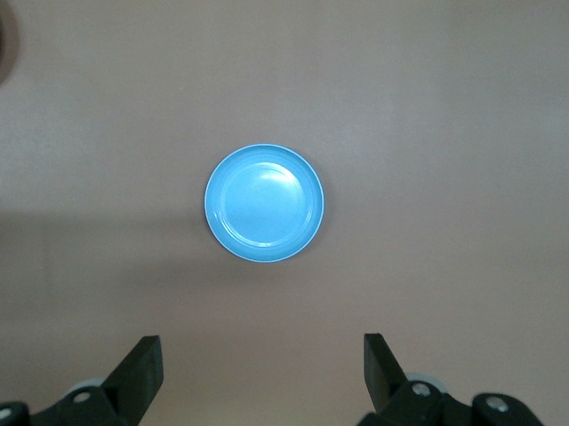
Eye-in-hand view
i need the depth for the blue plate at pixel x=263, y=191
A. 58 cm
B. 95 cm
C. 36 cm

A

What's the tool-frame vertical offset between the gripper's line and the blue plate?
A. down 5 cm
B. up 5 cm

B

